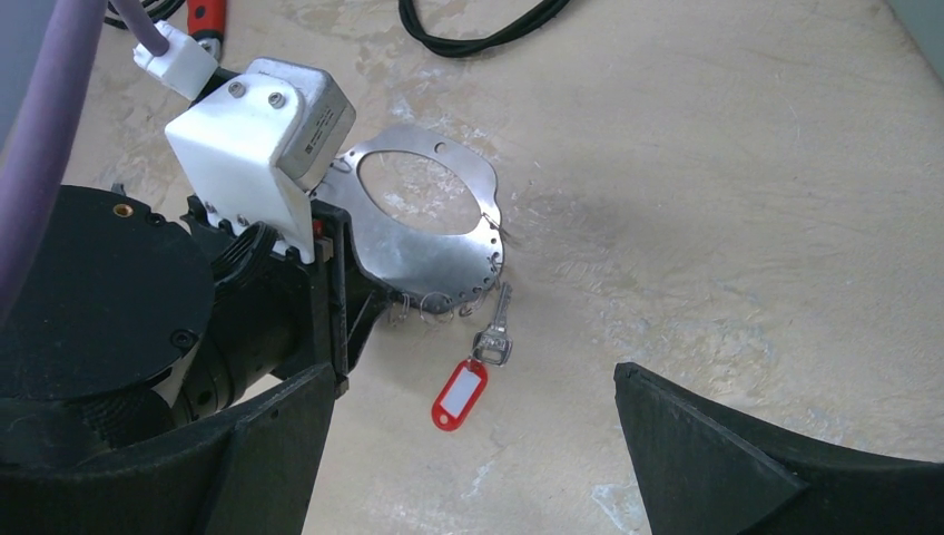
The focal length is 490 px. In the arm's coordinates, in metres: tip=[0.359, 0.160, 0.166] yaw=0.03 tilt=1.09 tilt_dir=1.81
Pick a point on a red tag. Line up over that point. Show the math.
Red tag: pixel (466, 383)
Going straight down, the gripper lands at: (570, 373)
Offset right in the image ≈ -0.065 m
Offset up in the image ≈ -0.006 m
Image right, in the arm's axes = (cos(yaw), sin(yaw)) = (cos(0.03), sin(0.03)) = (1.000, 0.030)
Image up, in the arm's axes = (-sin(yaw), cos(yaw)) = (-0.030, 1.000)
Move = offset right · image right + offset up · image up = -0.065 · (1.000, 0.030) + (-0.006) · (-0.030, 1.000) = (-0.065, -0.008) m
Goal = tip + move = (0.359, 0.160) + (-0.065, -0.008) = (0.294, 0.152) m
Length of the move = √((-0.065)² + (-0.008)²) = 0.065 m
Lined up already (within 0.02 m)? 0.065 ≥ 0.02, so no
